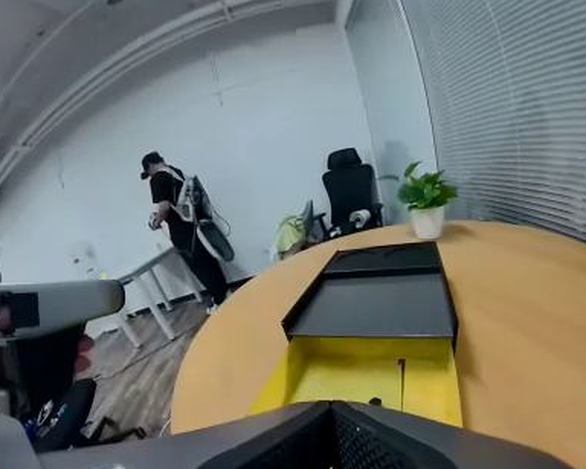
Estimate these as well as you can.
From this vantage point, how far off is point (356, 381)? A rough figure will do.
0.2 meters
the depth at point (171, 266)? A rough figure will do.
2.8 meters
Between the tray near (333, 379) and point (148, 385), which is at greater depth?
Point (148, 385)
